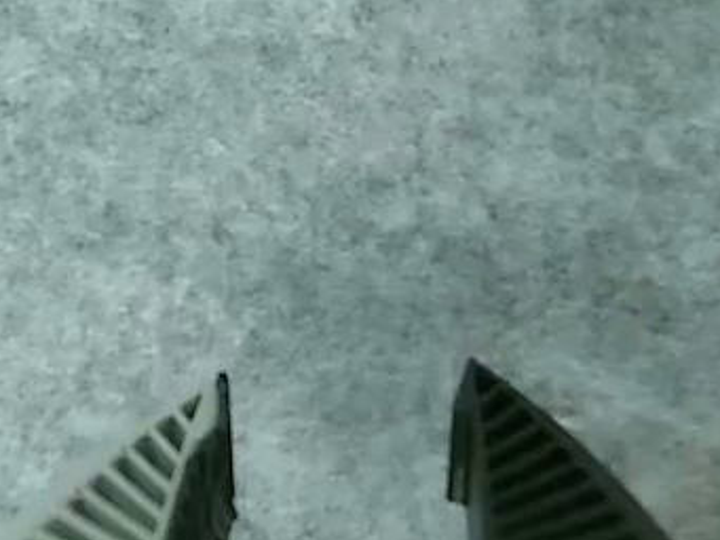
In this image, the depth of the spot at pixel (313, 254) is roughly 165 mm.
The distance from the spot at pixel (313, 254) to the spot at pixel (157, 45) is 44 mm.
The distance between the lens and the spot at pixel (157, 45) is 161 mm.
Straight-line distance, the spot at pixel (150, 294) to the spot at pixel (664, 332): 93 mm.
